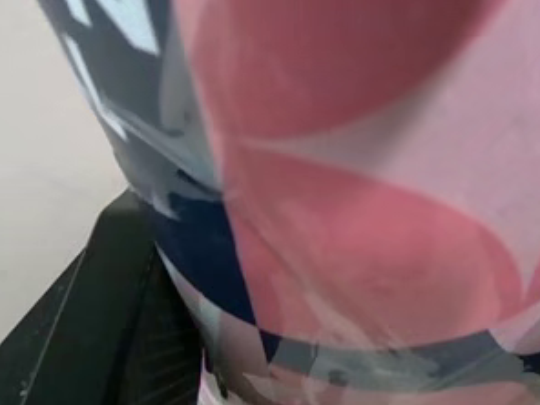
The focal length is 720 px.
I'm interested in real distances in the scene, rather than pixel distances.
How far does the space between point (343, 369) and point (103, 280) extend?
0.024m

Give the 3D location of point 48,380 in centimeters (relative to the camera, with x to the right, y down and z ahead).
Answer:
(-1.9, 1.5, 6.4)

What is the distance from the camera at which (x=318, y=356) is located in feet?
0.209

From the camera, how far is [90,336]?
6.5cm

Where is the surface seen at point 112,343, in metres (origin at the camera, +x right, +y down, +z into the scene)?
(-0.013, 0.012, 0.064)

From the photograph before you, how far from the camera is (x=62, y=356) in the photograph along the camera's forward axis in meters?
0.065

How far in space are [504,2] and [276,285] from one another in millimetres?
28

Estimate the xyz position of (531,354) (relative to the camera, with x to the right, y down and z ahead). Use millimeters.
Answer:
(25, 14, 67)

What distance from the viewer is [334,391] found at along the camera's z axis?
0.067 metres

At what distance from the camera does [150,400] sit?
0.068 m

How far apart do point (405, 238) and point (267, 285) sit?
0.012 m

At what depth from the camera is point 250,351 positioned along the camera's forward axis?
2.67 inches

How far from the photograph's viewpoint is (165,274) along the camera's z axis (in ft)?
0.238

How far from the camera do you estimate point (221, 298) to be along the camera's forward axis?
6.4 cm

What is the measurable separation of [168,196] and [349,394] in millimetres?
25

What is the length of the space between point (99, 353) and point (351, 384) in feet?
0.072

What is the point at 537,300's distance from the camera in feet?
0.202

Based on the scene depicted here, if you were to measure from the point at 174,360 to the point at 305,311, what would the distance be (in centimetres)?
1.9
